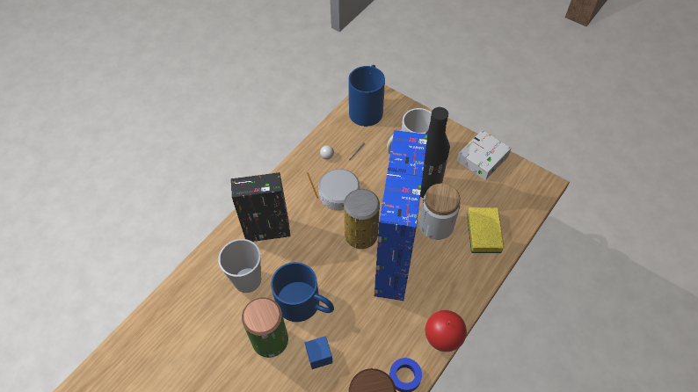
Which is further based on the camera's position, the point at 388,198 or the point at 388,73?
the point at 388,73

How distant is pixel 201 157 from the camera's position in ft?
7.555

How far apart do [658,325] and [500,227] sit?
1081 millimetres

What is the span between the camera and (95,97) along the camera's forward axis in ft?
8.148

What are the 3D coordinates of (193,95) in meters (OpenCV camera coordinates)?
(-0.651, -0.422, 2.482)

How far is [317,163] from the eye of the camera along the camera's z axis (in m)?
1.285

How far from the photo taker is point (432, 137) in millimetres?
1092

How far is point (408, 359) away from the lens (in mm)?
1028

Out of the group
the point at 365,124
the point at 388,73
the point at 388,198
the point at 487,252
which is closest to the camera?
the point at 388,198

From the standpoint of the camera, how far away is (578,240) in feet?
6.850

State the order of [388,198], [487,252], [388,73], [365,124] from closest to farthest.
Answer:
[388,198]
[487,252]
[365,124]
[388,73]

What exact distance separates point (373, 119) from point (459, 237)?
0.335 meters

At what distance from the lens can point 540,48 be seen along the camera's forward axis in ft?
8.557

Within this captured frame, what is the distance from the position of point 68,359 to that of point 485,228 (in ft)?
4.704

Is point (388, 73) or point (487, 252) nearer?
point (487, 252)

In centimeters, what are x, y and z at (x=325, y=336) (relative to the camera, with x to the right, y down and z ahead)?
(-4.1, 24.5, 103.3)

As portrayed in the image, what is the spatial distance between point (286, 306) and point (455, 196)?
371mm

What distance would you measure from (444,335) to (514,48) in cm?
191.0

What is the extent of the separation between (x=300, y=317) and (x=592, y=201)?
1.485 metres

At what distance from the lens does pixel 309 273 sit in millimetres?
1074

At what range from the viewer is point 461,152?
1.259m

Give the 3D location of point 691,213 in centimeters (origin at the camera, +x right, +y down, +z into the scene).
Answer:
(122.3, 6.2, 214.4)
